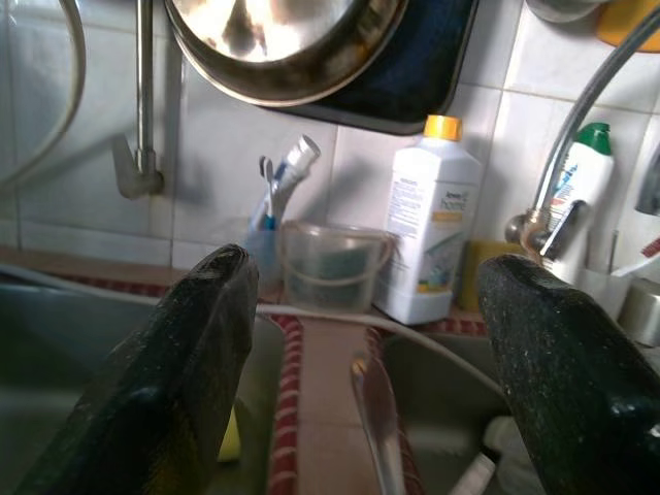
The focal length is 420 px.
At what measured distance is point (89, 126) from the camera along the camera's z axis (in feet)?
1.56

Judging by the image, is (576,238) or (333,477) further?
(576,238)

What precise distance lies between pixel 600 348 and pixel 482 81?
1.623 ft

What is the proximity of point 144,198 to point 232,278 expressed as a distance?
1.547ft

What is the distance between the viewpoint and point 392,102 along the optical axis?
0.45 m

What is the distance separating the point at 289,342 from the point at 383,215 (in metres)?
0.21

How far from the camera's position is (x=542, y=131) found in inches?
19.72

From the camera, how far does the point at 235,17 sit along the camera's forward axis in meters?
0.39

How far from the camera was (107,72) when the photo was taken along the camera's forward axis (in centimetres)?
46.4

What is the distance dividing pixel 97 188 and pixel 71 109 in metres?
0.10

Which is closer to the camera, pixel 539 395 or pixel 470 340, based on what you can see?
pixel 539 395

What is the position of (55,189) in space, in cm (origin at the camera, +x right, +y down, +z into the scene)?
(-33.1, -6.8, 49.3)

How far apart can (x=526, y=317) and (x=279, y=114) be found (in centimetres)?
45.0

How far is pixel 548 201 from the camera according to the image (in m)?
0.49

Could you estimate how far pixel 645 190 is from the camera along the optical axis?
351 mm

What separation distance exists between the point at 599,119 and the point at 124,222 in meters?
0.59

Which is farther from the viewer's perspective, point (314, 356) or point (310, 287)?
point (310, 287)

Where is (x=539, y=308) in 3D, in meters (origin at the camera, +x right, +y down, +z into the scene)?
(0.037, 0.011, 0.073)

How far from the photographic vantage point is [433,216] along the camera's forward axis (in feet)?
1.39

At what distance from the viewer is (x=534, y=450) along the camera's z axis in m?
0.07

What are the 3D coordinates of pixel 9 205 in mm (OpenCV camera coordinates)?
(-387, -48, 496)

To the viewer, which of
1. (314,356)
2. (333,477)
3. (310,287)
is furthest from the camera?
(310,287)

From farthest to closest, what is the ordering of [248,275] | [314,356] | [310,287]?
[310,287] → [314,356] → [248,275]
